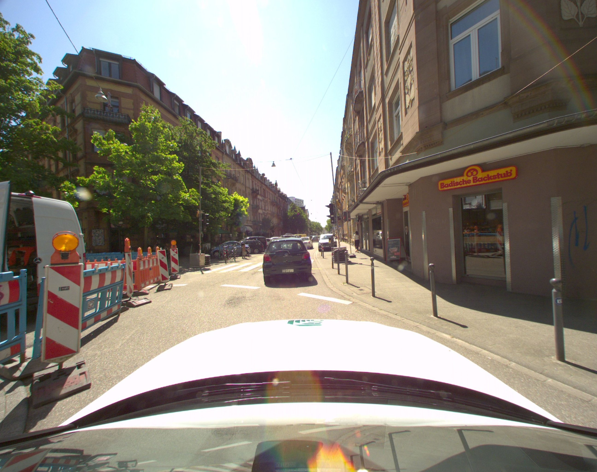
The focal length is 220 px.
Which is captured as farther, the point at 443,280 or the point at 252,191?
the point at 252,191

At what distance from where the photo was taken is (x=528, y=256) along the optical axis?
4899 millimetres

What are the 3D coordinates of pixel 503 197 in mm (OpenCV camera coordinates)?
(4677, -850, 5196)

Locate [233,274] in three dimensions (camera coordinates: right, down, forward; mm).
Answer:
(-3034, 1726, 9857)

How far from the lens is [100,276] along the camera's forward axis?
297 centimetres

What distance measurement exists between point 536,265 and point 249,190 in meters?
52.4

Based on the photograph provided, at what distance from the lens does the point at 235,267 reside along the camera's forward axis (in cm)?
1252

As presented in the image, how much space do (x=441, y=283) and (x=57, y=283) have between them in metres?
7.71

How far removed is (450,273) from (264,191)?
208 ft

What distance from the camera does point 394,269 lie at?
823 centimetres

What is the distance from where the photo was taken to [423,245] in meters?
6.62

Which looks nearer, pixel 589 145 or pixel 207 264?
pixel 589 145

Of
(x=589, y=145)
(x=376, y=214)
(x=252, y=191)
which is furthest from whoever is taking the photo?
(x=252, y=191)

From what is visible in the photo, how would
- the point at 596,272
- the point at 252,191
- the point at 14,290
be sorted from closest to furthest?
the point at 14,290
the point at 596,272
the point at 252,191

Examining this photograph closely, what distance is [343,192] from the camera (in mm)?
29404

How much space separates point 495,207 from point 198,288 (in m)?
8.46

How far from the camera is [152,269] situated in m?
8.12

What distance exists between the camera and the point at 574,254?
4.81 meters

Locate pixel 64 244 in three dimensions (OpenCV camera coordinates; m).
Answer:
(-5.45, 0.23, 5.11)

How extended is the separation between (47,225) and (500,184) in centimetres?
1022

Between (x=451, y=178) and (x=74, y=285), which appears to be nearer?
(x=74, y=285)

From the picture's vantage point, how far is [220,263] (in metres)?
15.6

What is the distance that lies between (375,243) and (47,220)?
11.4 m
